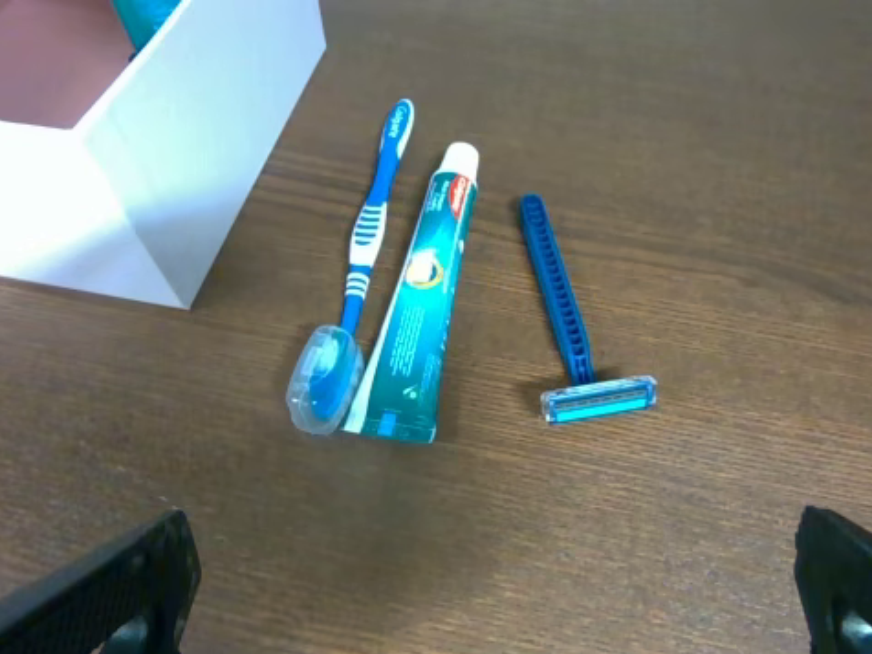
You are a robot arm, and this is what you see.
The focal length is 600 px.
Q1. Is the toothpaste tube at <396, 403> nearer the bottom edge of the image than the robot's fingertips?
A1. Nope.

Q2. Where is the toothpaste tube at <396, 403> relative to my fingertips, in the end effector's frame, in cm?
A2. 3.2cm left, 4.6cm down, 11.6cm forward.

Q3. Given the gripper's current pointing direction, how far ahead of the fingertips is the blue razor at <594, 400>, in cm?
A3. 11.7cm.

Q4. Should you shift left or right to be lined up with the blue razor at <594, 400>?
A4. Right.

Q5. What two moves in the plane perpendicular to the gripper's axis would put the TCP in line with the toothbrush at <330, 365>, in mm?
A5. 55mm left, 31mm down.

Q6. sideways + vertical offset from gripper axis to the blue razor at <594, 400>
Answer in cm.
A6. 4.1cm right, 4.4cm down.

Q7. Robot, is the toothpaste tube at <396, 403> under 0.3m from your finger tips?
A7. Yep.

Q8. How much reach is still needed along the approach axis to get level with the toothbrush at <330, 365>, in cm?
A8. 11.8cm.

